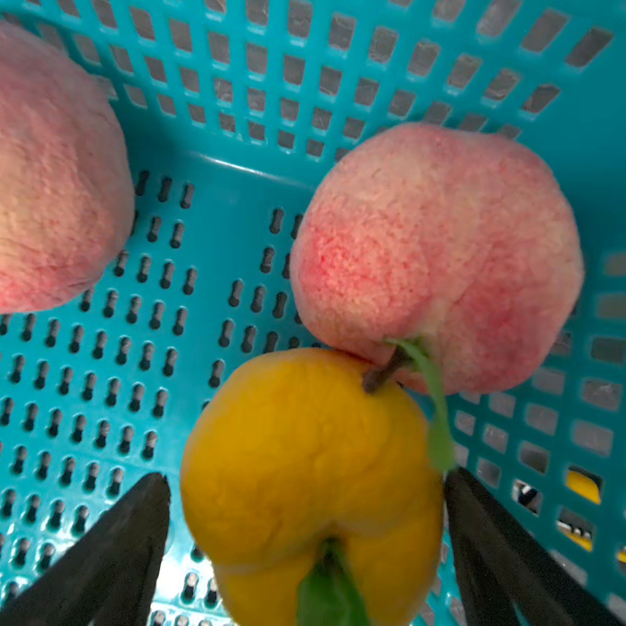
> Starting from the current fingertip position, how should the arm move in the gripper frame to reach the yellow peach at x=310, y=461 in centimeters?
0.1 centimetres right, 2.5 centimetres up, 0.8 centimetres back
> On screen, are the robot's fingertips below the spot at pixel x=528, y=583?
no
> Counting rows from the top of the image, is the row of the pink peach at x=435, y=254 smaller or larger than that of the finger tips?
smaller
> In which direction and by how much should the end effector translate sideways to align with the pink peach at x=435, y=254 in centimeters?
2.8 centimetres right
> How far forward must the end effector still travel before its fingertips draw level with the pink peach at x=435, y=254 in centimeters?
about 1.0 centimetres
